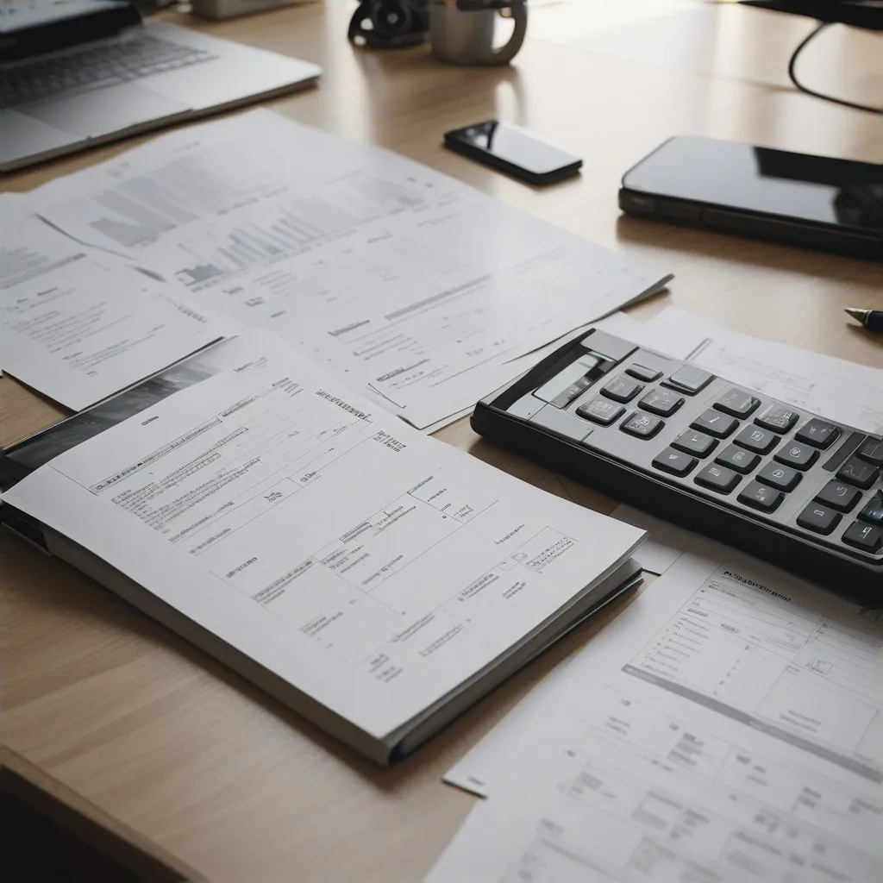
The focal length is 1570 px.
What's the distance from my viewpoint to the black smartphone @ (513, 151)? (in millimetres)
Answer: 981 millimetres.
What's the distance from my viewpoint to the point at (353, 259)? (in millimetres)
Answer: 877 millimetres.
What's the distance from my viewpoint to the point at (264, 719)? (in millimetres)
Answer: 637 millimetres.
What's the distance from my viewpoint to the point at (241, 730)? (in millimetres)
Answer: 634 millimetres.
